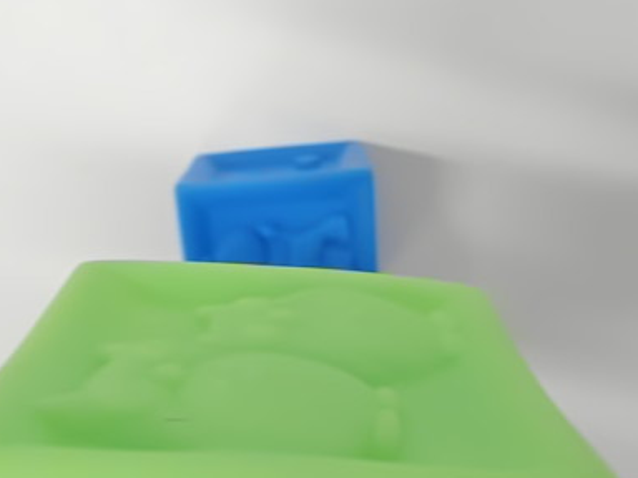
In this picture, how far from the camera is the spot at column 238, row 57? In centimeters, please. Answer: Estimated at 26.8 centimetres.
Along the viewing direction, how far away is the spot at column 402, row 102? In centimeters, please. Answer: Around 27.2 centimetres.
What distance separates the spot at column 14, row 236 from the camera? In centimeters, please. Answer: About 28.0 centimetres from the camera.
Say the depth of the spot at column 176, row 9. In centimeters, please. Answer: The spot at column 176, row 9 sits about 26.4 centimetres away.
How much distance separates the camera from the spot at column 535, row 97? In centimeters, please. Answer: About 27.3 centimetres from the camera.
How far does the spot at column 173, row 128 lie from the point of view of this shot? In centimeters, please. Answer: The camera is 27.3 centimetres from the spot at column 173, row 128.
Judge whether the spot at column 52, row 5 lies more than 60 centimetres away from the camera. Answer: No.
